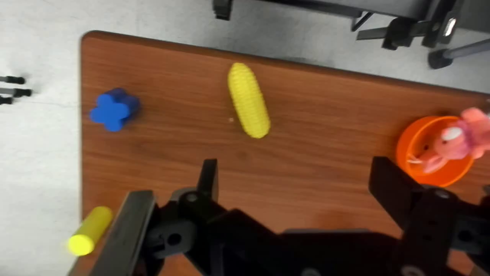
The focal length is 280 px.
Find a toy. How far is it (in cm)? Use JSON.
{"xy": [118, 105], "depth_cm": 32.6}
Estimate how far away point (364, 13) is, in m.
1.013
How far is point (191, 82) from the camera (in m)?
0.348
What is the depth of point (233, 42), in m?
1.080
